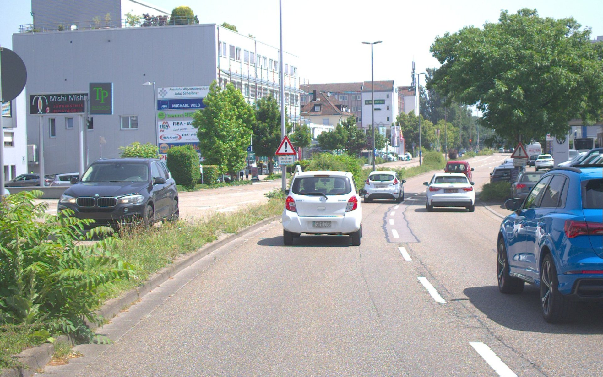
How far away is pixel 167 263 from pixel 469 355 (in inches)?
286

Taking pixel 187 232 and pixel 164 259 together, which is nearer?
pixel 164 259

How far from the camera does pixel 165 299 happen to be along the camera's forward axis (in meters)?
12.7

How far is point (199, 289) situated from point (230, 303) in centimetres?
162

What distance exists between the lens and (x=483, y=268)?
55.6 ft

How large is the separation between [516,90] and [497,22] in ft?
28.9

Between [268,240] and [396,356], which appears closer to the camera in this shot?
[396,356]

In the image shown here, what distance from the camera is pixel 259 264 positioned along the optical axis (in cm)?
1740

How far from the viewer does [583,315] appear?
10.0 meters

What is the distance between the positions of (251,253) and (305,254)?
1033mm

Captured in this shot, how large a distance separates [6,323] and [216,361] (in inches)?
68.9

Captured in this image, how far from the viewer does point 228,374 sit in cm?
815

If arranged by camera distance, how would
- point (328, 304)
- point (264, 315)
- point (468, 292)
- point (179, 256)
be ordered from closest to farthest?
point (264, 315) → point (328, 304) → point (468, 292) → point (179, 256)

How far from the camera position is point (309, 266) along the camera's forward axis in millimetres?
17069

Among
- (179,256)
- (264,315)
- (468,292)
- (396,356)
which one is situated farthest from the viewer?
(179,256)

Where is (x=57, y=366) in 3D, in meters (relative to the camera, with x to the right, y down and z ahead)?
(-1.87, 1.39, 8.30)

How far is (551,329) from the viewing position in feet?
34.2

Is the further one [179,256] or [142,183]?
[142,183]

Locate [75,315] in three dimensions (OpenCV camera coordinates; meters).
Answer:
(-1.94, 1.13, 9.33)

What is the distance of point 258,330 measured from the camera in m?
10.3

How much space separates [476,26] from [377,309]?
47589 millimetres

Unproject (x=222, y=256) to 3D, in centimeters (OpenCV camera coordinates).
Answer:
(-135, 124, 1879)

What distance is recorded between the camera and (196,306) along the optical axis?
12.0m
